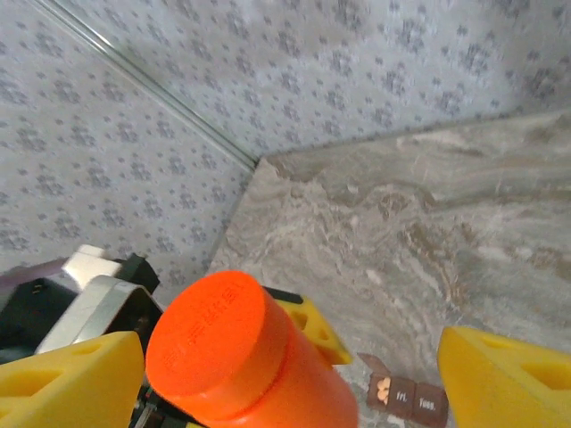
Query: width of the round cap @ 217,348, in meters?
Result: It measures about 0.044 m.
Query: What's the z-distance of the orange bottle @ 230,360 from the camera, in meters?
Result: Roughly 0.106 m.
